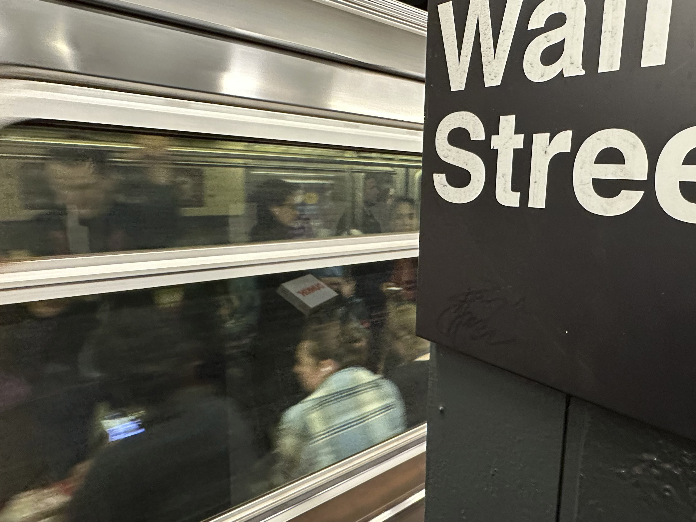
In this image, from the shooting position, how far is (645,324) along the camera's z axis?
0.49 m

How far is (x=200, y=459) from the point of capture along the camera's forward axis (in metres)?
1.41

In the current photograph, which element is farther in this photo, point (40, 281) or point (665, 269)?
point (40, 281)

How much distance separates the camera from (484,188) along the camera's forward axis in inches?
25.1

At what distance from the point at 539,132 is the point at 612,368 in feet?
0.89

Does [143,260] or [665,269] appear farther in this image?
[143,260]

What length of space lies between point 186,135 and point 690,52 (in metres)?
1.03

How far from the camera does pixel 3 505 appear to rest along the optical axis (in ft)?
3.62

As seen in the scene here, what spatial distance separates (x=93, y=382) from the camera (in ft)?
3.93

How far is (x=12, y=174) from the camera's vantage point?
1.03 meters

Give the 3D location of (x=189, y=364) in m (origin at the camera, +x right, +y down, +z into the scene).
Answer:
(-0.40, 0.27, 1.34)

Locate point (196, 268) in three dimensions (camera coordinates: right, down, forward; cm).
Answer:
(-36, 2, 126)

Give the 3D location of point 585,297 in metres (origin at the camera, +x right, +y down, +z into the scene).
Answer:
(0.26, 0.04, 0.54)

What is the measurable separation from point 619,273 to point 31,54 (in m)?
1.06

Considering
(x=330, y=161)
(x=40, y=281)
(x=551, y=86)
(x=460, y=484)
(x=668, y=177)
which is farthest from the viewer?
(x=330, y=161)

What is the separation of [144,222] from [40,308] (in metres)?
0.27

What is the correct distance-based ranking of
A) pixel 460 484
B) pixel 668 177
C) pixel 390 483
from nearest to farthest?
pixel 668 177 → pixel 460 484 → pixel 390 483

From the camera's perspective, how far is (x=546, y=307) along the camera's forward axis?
0.58m

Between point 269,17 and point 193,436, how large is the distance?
1088 mm

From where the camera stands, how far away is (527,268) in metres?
0.60

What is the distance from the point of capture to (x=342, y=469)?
68.5 inches

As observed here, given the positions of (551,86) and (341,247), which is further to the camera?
(341,247)

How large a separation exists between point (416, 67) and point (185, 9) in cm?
74
